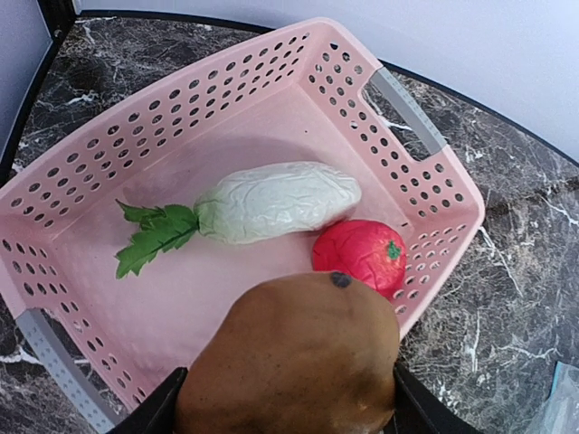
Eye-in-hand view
distance camera pixel <197, 180>
I need it in cm.
roughly 24.0 centimeters
Depth estimate for pixel <199, 301>, please. I need it in cm.
roughly 21.9 centimeters
What's the camera depth reading for pixel <37, 309>? I need it in cm.
roughly 12.6 centimeters
Report the depth value at pixel <162, 367>. I need it in cm.
roughly 20.0 centimeters
Is it pixel <497, 363> or pixel <498, 13> that's closer to the camera?
pixel <498, 13>
Can you estimate how far pixel <497, 363> is from pixel <37, 309>? I need it in cm.
roughly 44.4 centimeters
What's the range from the camera to pixel <439, 351>? I need it in cm.
roughly 26.6 centimeters
What is the distance between pixel <498, 13> and pixel <199, 301>, measured point to point? I need it in cm.
roughly 43.3 centimeters
